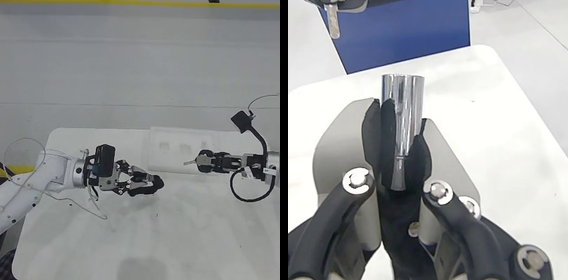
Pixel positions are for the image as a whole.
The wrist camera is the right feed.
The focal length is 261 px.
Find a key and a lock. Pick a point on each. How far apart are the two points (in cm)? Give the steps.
Key: at (332, 16), depth: about 20.7 cm
Lock: at (402, 107), depth: about 11.5 cm
Offset in the image plane: about 9.7 cm
Depth offset = 20.7 - 11.5 = 9.2 cm
Distance = sqrt(offset in the image plane^2 + depth offset^2) = sqrt(9.7^2 + 9.2^2) = 13.4 cm
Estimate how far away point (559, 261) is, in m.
0.319
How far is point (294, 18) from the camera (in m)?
3.021
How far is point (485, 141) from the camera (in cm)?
48.1
